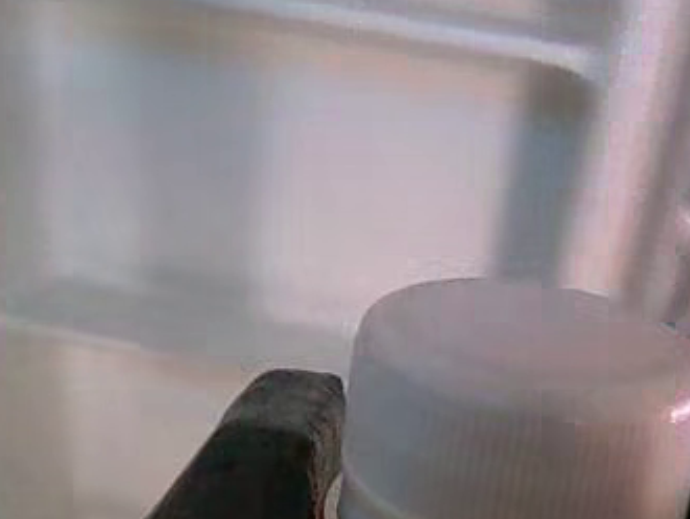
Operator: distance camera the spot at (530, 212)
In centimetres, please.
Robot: 42.3 centimetres
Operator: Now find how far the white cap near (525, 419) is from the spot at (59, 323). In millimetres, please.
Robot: 452 millimetres
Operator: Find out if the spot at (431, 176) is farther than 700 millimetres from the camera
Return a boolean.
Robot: false
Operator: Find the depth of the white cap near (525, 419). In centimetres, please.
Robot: 5.7 centimetres
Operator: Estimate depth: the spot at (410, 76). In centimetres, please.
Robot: 41.6 centimetres
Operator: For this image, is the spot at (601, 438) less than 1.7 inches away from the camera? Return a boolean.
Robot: false
